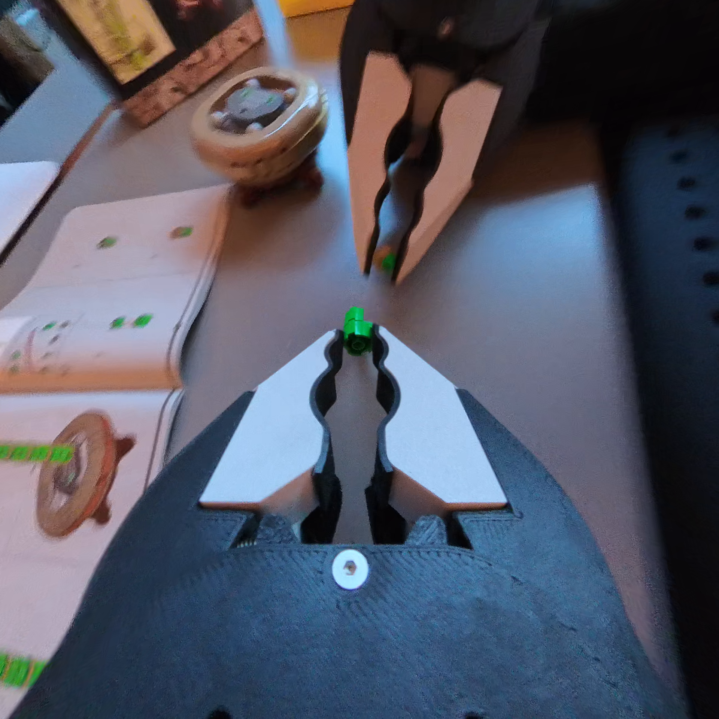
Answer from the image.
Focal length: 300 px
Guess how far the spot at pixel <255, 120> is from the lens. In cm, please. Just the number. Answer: 20.7
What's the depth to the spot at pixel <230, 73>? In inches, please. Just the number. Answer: 13.7
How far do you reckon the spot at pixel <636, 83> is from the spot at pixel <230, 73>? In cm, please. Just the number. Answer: 39.2
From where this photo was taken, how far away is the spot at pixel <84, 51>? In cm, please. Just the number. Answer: 27.4
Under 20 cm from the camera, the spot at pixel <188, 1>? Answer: No.
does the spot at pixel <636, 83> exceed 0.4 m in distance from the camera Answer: No.
